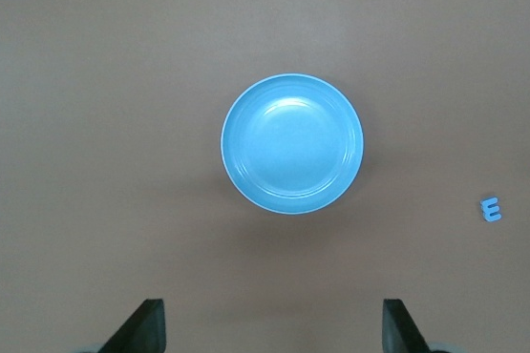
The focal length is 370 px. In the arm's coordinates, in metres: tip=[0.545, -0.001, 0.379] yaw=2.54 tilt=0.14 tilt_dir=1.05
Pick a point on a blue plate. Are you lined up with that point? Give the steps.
Blue plate: at (291, 138)
Spot straight below the gripper: (287, 151)
Error right in the picture ≈ 0.006 m
Error up in the picture ≈ 0.018 m
Picture right, in the arm's axes = (cos(yaw), sin(yaw)) = (cos(2.54), sin(2.54)) = (-0.824, 0.566)
Picture up, in the arm's axes = (-sin(yaw), cos(yaw)) = (-0.566, -0.824)
Move = error right × picture right + error up × picture up = 0.006 × (-0.824, 0.566) + 0.018 × (-0.566, -0.824) = (-0.015, -0.011) m
Goal = tip + move = (0.545, -0.001) + (-0.015, -0.011) = (0.530, -0.012) m
Length of the move = √((-0.015)² + (-0.011)²) = 0.019 m
Lined up (within 0.02 m)? 0.019 < 0.02, so yes
